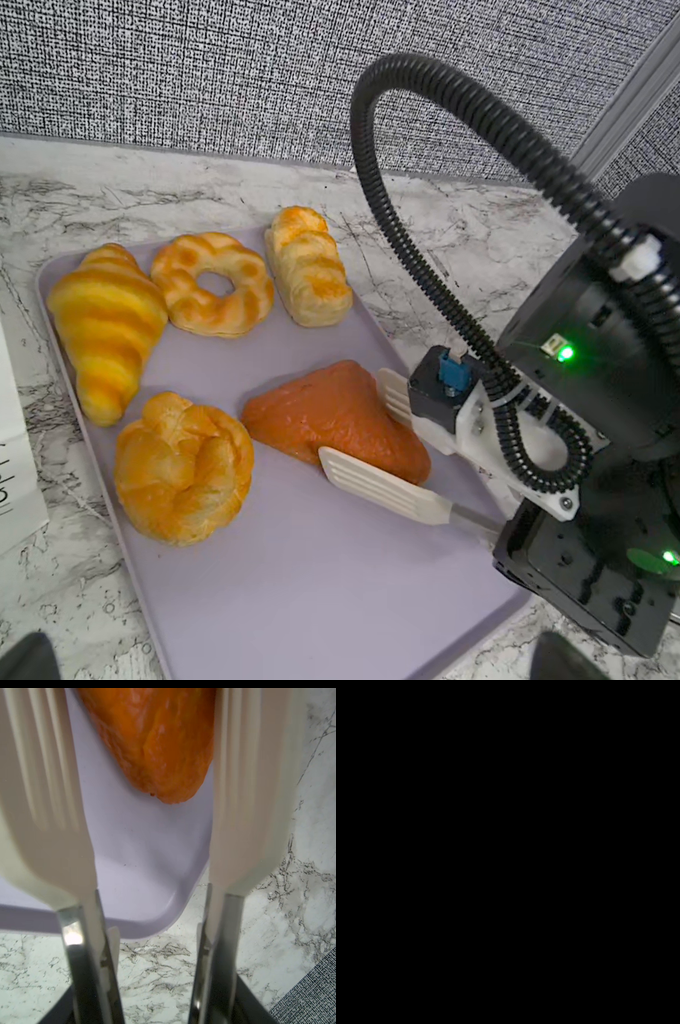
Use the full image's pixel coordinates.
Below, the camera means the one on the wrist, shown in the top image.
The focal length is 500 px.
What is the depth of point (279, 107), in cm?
57.9
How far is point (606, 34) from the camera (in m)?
0.619
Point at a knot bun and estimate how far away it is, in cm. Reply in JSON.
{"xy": [183, 466], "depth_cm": 29.8}
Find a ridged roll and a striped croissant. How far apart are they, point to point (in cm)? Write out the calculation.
Ridged roll: pixel (307, 265), depth ≈ 43.0 cm
Striped croissant: pixel (105, 328), depth ≈ 34.2 cm
Gap in the image plane ≈ 15.3 cm
Depth gap = 43.0 - 34.2 = 8.8 cm
Total distance = √(gap in the image plane² + depth gap²) = √(15.3² + 8.8²) = 17.7 cm
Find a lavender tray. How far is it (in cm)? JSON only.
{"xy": [288, 615], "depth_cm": 31.5}
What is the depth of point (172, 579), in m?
0.308
